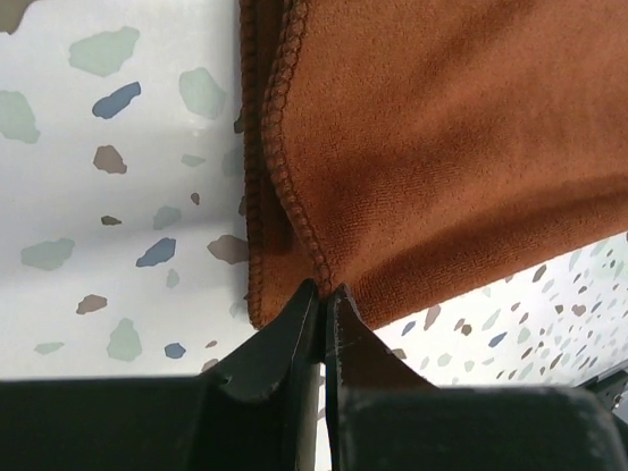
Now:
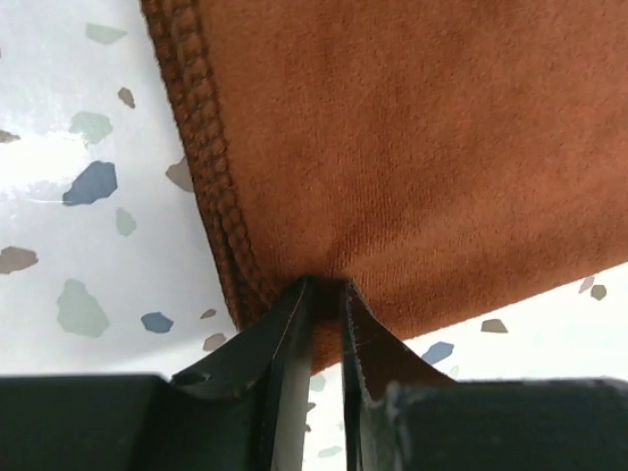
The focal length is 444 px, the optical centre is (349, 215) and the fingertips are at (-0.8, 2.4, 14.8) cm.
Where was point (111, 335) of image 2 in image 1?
[140, 361]
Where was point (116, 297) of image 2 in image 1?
[152, 332]
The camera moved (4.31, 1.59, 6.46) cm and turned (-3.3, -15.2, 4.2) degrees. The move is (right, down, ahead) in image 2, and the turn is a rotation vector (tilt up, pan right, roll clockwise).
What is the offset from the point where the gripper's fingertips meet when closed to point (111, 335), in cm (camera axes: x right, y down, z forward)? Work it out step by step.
Match in image 1: (140, 361)
Lens distortion: small
Without the rotation = (140, 361) rotated by (3.3, 15.2, -4.2) degrees = (282, 332)
Shift in x = 282 - 111 = 171 px
Pixels from centre = 282 - 349 = -67 px
Depth = (focal length × move right - pixels from centre × move ahead) / shift = (444 × 4.31 - (-67) × 6.46) / 171 = (1913.64 - (-432.82)) / 171 = 2346.46 / 171 = 13.7 cm
Right of the camera = (x - centre x) × depth / focal length = (111 - 349) × 13.7 / 444 = -7.3 cm
Down from the camera = (y - centre y) × depth / focal length = (335 - 215) × 13.7 / 444 = 3.7 cm
Offset = (right, down, depth) - fingertips = (-7.3, 3.7, 13.7) - (-0.8, 2.4, 14.8) = (-6.5, 1.3, -1.1) cm
Between the fingers? no
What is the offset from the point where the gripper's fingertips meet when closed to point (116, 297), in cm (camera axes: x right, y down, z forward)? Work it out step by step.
Match in image 1: (152, 332)
Lens distortion: small
Without the rotation = (152, 332) rotated by (3.3, 15.2, -4.2) degrees = (290, 306)
Shift in x = 290 - 116 = 174 px
Pixels from centre = 290 - 349 = -59 px
Depth = (focal length × move right - pixels from centre × move ahead) / shift = (444 × 4.31 - (-59) × 6.46) / 174 = (1913.64 - (-381.14)) / 174 = 2294.78 / 174 = 13.2 cm
Right of the camera = (x - centre x) × depth / focal length = (116 - 349) × 13.2 / 444 = -6.9 cm
Down from the camera = (y - centre y) × depth / focal length = (297 - 215) × 13.2 / 444 = 2.4 cm
Offset = (right, down, depth) - fingertips = (-6.9, 2.4, 13.2) - (-0.8, 2.4, 14.8) = (-6.1, 0.0, -1.6) cm
Between the fingers? no
